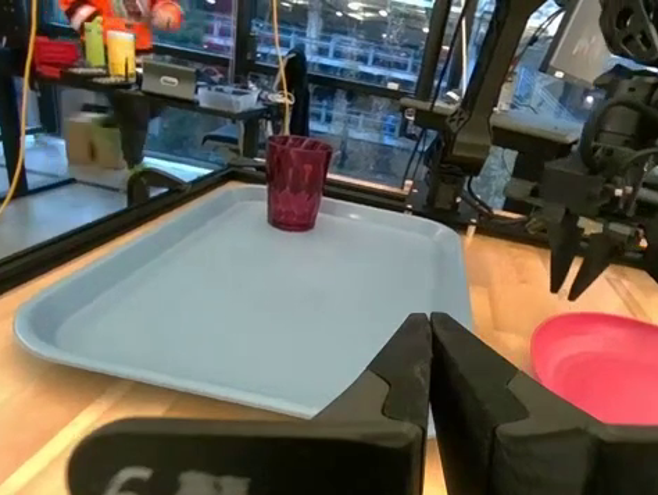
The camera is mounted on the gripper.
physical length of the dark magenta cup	13 centimetres
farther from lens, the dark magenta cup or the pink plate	the dark magenta cup
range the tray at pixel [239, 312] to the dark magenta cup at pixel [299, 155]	25 centimetres
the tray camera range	43 centimetres
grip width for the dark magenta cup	8 centimetres
